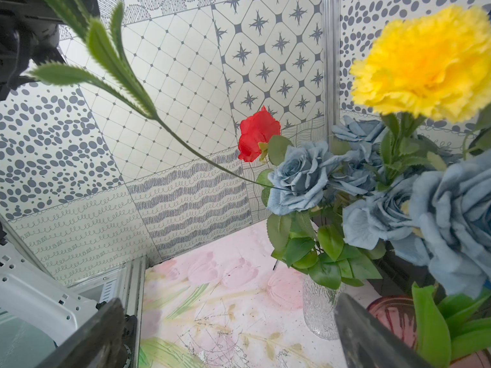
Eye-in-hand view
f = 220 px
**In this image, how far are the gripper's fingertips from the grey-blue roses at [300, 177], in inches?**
7.8 inches

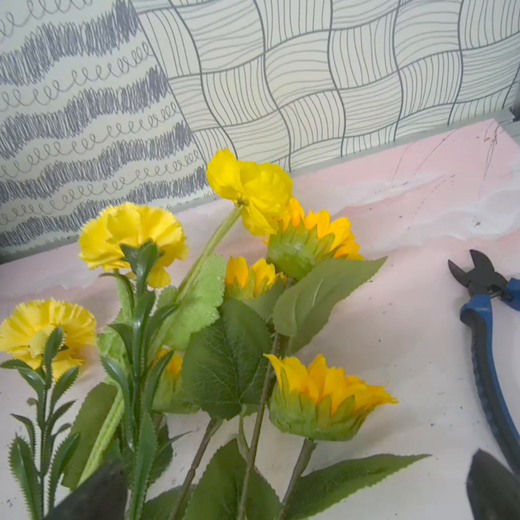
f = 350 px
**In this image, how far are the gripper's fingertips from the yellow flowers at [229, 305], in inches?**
6.3 inches

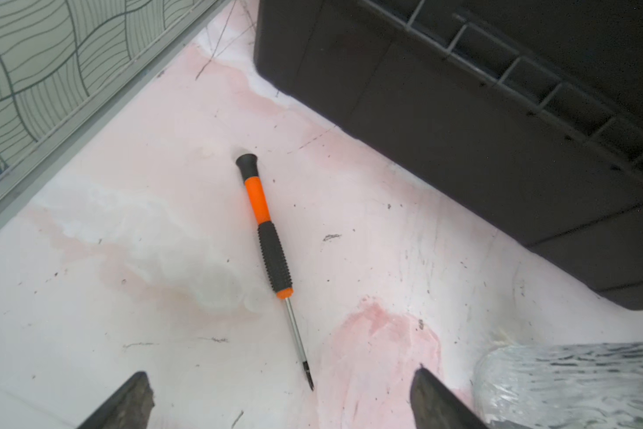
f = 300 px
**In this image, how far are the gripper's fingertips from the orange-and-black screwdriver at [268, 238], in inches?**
4.0 inches

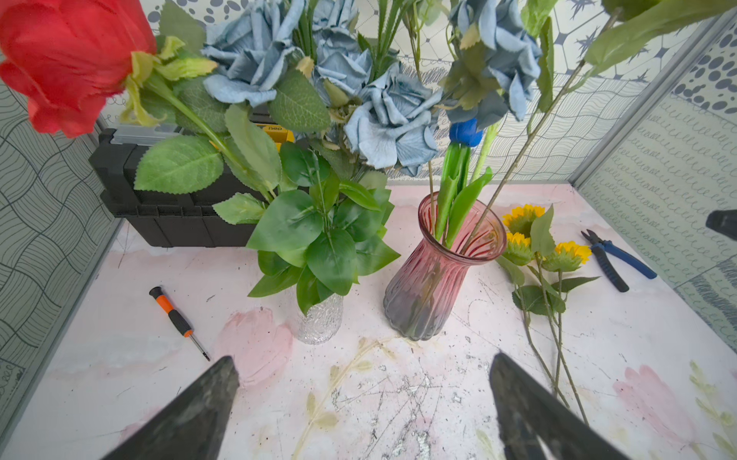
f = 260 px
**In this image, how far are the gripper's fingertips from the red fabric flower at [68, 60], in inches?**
6.4 inches

